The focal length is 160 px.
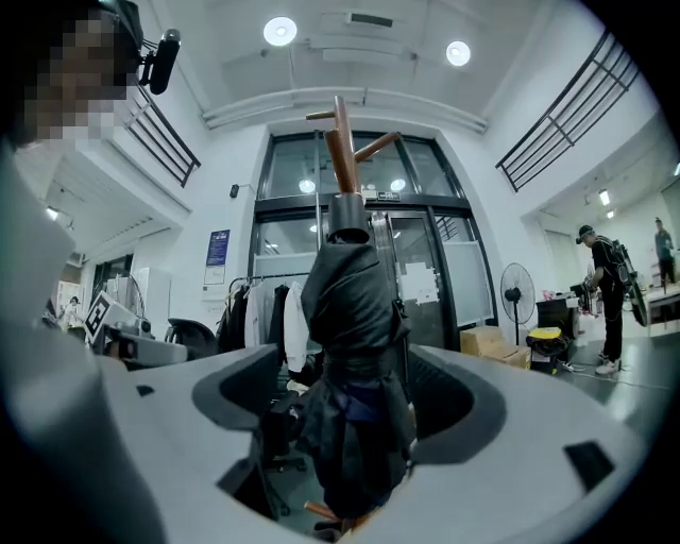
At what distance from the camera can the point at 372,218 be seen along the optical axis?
81.68 inches

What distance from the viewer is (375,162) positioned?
2523 mm

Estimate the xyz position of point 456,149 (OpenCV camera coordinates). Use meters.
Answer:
(2.202, -2.295, 2.207)

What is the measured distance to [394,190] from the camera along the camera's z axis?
238.1cm

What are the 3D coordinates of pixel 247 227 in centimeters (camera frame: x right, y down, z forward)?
(-117.7, -53.7, 183.4)

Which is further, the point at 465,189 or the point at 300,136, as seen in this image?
the point at 300,136

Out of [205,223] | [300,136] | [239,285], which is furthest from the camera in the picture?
[300,136]

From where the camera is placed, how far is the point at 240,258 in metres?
1.670

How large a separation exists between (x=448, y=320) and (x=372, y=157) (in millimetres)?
2917

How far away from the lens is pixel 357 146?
2.584 metres

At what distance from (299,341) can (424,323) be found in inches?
59.09

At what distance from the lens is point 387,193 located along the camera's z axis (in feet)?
6.918

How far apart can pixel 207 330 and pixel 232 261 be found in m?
1.330

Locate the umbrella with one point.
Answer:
[356, 361]

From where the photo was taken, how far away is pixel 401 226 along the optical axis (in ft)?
6.873

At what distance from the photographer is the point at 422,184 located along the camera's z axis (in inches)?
89.10

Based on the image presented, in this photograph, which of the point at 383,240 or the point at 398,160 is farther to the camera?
the point at 398,160

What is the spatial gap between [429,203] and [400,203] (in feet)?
1.659
